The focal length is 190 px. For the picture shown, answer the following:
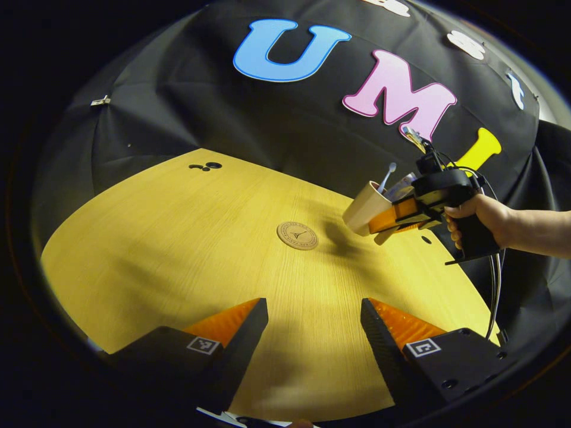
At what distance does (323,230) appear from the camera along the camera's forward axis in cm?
44.9

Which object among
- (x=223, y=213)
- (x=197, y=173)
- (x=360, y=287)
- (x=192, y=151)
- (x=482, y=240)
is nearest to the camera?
(x=482, y=240)

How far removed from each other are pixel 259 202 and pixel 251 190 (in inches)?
2.41

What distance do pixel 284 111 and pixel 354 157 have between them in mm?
293

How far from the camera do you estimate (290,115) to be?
528 mm

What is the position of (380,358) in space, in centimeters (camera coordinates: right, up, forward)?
(5.1, -10.0, 7.1)

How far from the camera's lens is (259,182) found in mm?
563

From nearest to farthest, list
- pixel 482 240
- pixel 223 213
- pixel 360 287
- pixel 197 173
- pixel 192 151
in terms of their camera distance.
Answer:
pixel 482 240
pixel 360 287
pixel 223 213
pixel 197 173
pixel 192 151

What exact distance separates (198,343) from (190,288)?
0.173 m

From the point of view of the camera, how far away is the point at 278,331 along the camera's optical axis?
0.653 feet

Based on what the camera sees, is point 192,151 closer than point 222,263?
No

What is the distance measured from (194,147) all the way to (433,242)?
1092 millimetres

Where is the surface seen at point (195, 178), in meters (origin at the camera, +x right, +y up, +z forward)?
(-0.243, 0.106, 0.465)

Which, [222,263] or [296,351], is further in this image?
[222,263]

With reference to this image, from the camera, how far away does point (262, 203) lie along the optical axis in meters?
0.471

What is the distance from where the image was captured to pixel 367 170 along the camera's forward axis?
610 mm

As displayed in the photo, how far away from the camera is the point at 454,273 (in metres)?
0.482

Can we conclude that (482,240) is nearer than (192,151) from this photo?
Yes

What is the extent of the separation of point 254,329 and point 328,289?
209 mm

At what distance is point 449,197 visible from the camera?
0.658 ft

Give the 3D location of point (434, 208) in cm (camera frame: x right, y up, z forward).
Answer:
(24.0, 1.2, 24.1)

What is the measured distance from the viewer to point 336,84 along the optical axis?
432 millimetres

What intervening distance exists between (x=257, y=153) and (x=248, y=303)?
1.958ft
